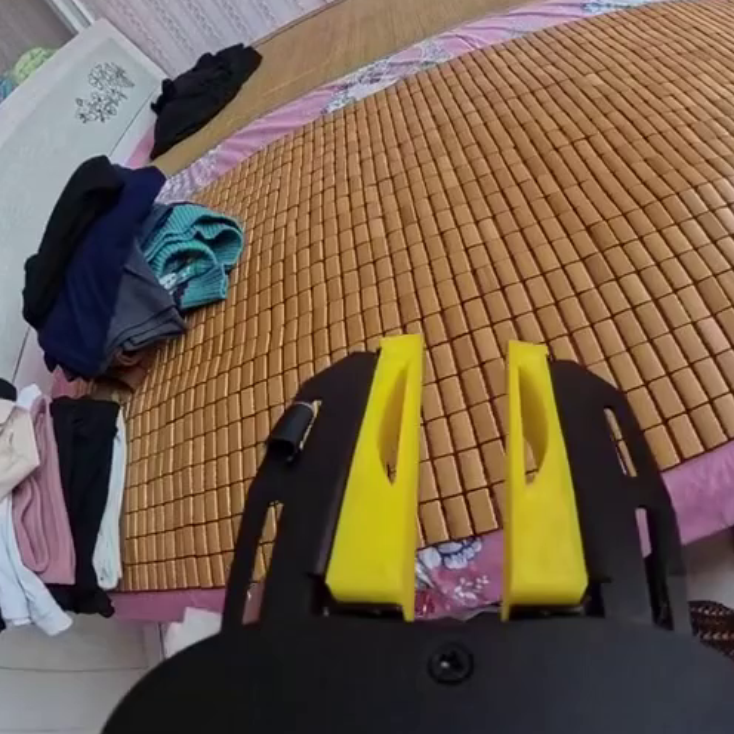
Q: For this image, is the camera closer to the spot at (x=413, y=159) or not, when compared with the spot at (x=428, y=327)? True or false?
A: False
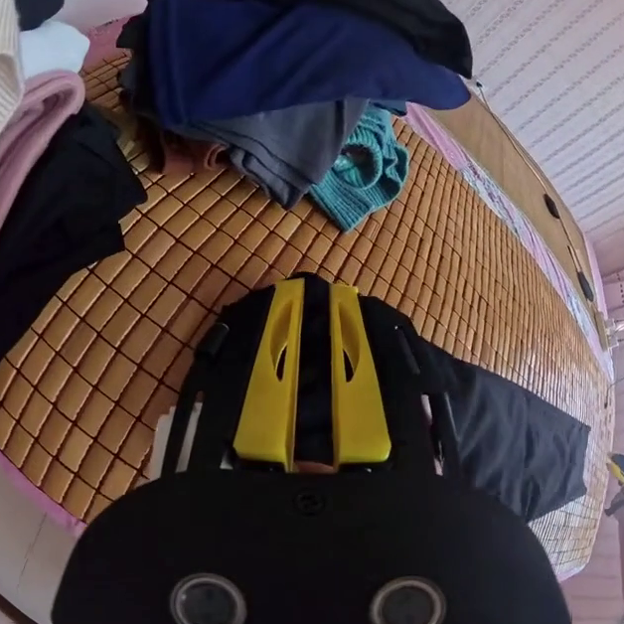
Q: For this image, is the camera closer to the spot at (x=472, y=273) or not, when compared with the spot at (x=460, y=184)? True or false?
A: True
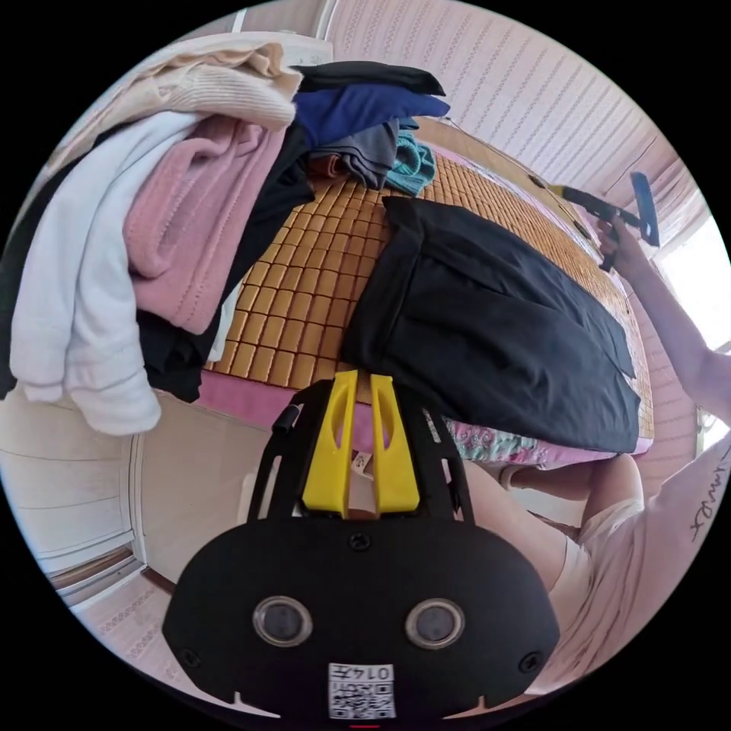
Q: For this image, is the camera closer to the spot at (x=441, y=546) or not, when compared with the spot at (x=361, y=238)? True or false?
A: True
